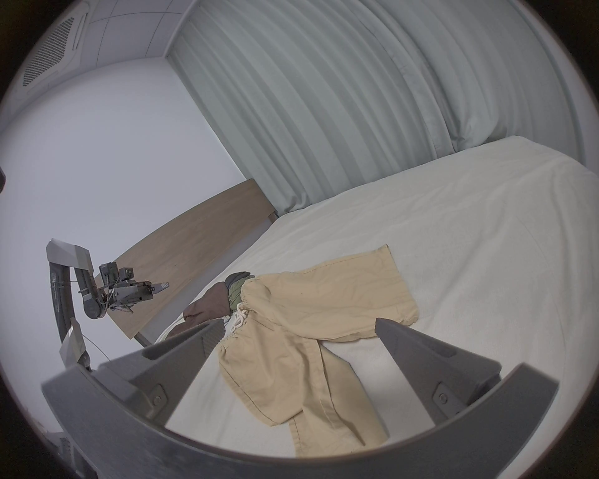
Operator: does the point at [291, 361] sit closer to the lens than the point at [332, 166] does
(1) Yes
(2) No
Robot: 1
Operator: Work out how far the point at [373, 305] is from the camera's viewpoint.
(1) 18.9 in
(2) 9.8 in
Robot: 2
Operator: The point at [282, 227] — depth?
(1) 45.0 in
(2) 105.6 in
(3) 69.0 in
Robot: 1
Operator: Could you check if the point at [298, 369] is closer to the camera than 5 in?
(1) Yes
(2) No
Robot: 2
